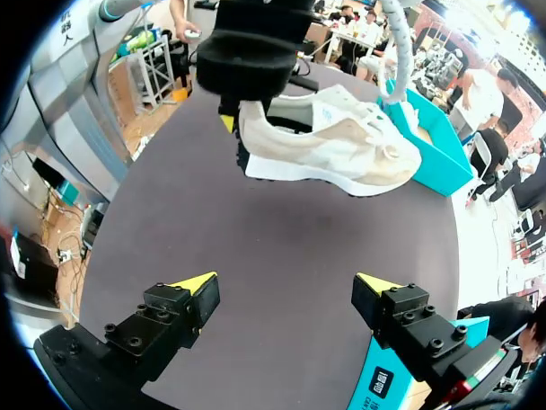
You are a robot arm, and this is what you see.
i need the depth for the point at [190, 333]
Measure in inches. 2.7 in
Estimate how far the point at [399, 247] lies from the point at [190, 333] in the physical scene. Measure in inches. 17.1 in
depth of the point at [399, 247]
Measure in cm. 35.3 cm
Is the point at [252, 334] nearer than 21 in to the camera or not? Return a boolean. True
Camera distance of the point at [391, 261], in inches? 13.3 in
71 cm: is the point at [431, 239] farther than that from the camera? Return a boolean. False
